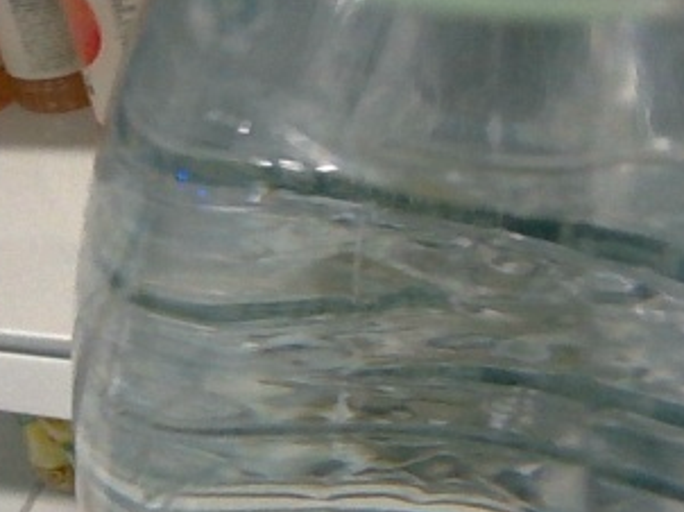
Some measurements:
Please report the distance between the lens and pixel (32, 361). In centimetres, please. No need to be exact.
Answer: around 36 centimetres
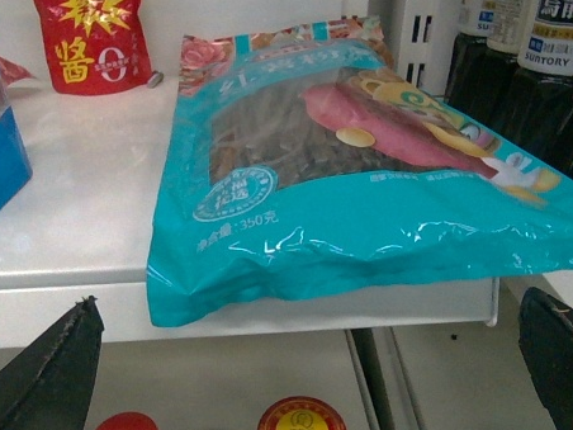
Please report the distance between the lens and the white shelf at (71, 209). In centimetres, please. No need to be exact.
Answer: around 29 centimetres
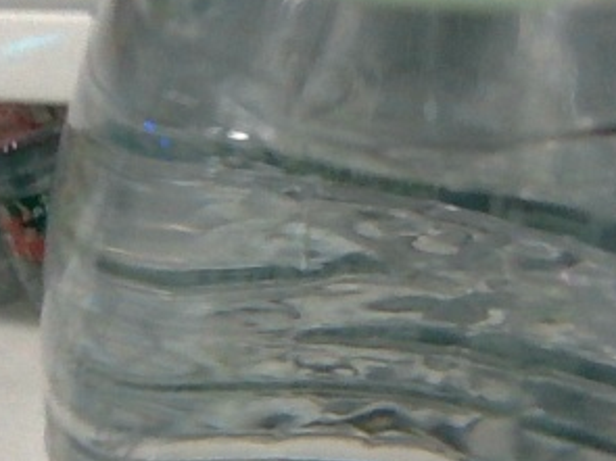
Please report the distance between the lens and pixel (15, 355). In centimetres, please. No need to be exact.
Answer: around 53 centimetres
